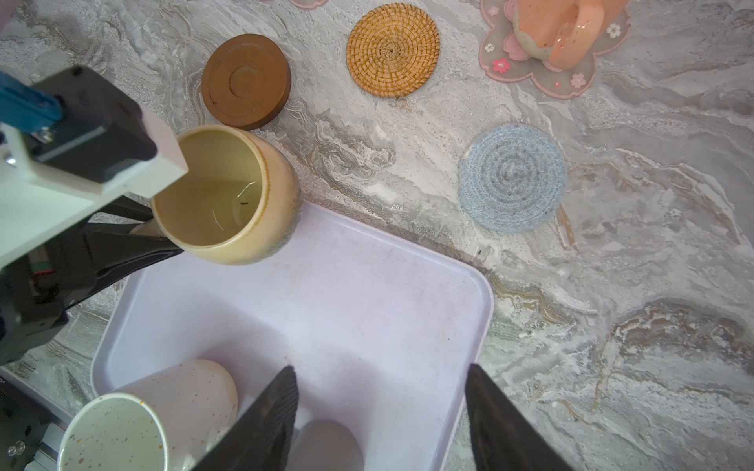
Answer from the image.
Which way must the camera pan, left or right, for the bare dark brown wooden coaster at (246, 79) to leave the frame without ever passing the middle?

right

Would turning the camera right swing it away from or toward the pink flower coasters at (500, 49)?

toward

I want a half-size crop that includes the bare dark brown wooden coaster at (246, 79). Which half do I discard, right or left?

right

